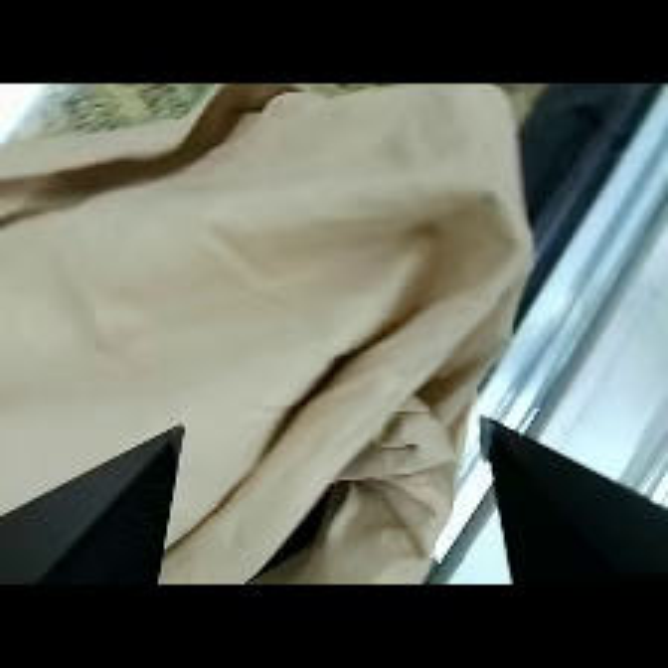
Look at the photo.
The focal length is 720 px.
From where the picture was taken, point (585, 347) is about 43.7cm away.
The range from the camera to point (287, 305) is 36.3cm.
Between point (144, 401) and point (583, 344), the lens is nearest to point (144, 401).
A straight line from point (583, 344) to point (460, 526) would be 13.4cm long.
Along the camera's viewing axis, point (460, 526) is 41.3cm out.
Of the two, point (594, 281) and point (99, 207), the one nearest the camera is point (99, 207).
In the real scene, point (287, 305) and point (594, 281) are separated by 19.9cm, point to point.
